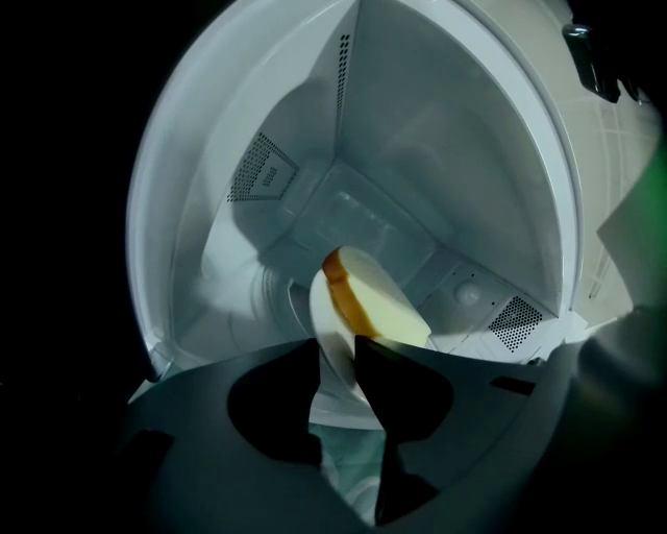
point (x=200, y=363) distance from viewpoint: 2.5 in
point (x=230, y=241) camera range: 5.0 in
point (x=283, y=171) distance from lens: 6.4 in
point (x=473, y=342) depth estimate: 6.1 in
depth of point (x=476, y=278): 7.8 in
